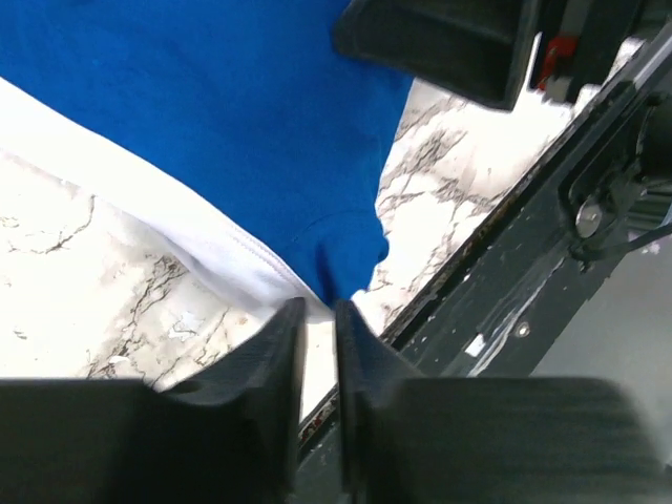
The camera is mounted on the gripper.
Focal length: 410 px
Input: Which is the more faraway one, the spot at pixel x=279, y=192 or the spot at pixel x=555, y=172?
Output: The spot at pixel x=555, y=172.
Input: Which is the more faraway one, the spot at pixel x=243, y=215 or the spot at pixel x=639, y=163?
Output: The spot at pixel x=639, y=163.
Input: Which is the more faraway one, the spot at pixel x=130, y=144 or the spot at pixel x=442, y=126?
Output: The spot at pixel x=442, y=126.
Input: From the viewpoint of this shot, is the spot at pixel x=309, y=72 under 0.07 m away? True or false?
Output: False.
